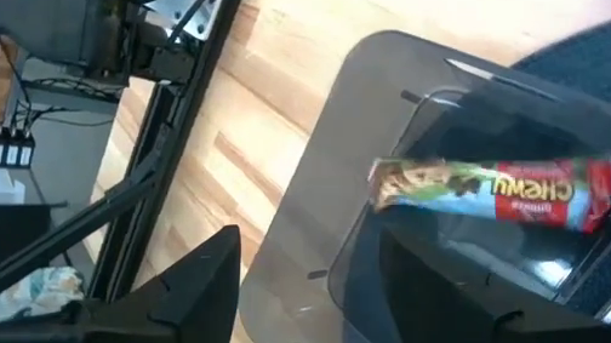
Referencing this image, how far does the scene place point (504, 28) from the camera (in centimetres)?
23.9

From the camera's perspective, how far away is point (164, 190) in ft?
1.512

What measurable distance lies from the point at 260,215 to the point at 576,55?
257 millimetres

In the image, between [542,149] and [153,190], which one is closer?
[542,149]

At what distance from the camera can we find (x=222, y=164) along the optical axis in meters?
0.401

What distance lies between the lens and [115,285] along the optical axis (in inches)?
19.81

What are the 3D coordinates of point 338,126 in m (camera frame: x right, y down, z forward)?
(0.018, -0.025, 0.226)

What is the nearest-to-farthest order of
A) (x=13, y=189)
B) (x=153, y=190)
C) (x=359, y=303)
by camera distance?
(x=359, y=303) < (x=153, y=190) < (x=13, y=189)

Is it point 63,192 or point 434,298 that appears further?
point 63,192

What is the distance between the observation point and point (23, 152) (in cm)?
138.2

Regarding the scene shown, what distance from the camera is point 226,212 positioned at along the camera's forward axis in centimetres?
39.4

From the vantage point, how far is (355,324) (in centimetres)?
28.2

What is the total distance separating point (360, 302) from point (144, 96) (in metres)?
0.389

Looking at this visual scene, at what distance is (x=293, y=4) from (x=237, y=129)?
0.126 m

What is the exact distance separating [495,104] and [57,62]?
0.328m

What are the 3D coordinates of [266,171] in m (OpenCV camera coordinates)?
(-0.037, 0.000, 0.361)

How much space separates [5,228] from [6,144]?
66.76 inches

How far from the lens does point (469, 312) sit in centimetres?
6.8

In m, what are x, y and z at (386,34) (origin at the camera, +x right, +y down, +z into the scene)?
(0.039, -0.067, 0.197)

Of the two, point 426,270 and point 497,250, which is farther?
point 497,250

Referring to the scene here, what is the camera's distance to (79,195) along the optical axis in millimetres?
2509

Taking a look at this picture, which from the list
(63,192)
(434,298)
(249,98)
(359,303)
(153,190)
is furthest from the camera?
(63,192)

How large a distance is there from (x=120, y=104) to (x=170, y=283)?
563mm
